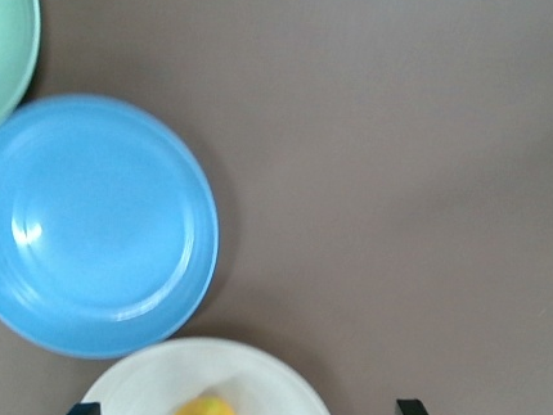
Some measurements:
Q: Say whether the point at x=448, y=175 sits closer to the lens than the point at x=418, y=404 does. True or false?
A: false
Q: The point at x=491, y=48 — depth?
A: approx. 372 millimetres
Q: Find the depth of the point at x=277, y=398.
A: approx. 401 millimetres
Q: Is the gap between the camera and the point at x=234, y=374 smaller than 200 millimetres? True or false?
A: false
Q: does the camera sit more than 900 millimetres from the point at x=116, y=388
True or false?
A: false
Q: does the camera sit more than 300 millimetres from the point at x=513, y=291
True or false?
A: true
